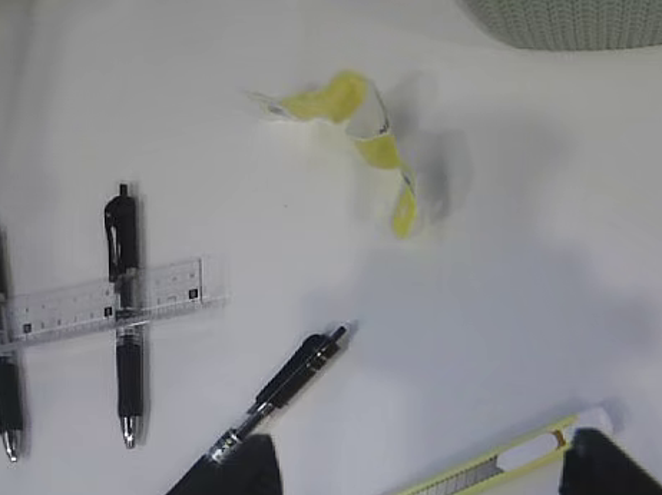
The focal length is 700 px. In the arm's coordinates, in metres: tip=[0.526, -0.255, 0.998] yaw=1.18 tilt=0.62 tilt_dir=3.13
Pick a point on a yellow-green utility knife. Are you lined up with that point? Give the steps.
Yellow-green utility knife: at (536, 449)
Where the gripper would land if it went straight down: (523, 419)
Gap right in the image ≈ 0.007 m
Gap up in the image ≈ -0.013 m
Image right, in the arm's axes = (cos(yaw), sin(yaw)) = (cos(1.18), sin(1.18)) = (0.381, 0.925)
Image up, in the arm's axes = (-sin(yaw), cos(yaw)) = (-0.925, 0.381)
Move = gap right · image right + gap up · image up = 0.007 · (0.381, 0.925) + (-0.013) · (-0.925, 0.381) = (0.015, 0.002) m
New position = tip + move = (0.526, -0.255) + (0.015, 0.002) = (0.541, -0.253) m
Length of the move = √(0.015² + 0.002²) = 0.015 m
Lined up (within 0.02 m)? 0.015 < 0.02, so yes
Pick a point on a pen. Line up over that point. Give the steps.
Pen: at (122, 235)
Where the gripper would land if it went straight down: (523, 419)
Gap right in the image ≈ -0.218 m
Gap up in the image ≈ 0.102 m
Image right, in the arm's axes = (cos(yaw), sin(yaw)) = (cos(1.18), sin(1.18)) = (0.381, 0.925)
Image up, in the arm's axes = (-sin(yaw), cos(yaw)) = (-0.925, 0.381)
Move = gap right · image right + gap up · image up = -0.218 · (0.381, 0.925) + 0.102 · (-0.925, 0.381) = (-0.177, -0.163) m
New position = tip + move = (0.526, -0.255) + (-0.177, -0.163) = (0.349, -0.418) m
Length of the move = √((-0.177)² + (-0.163)²) = 0.241 m
Lined up already (within 0.02 m)? 0.241 ≥ 0.02, so no
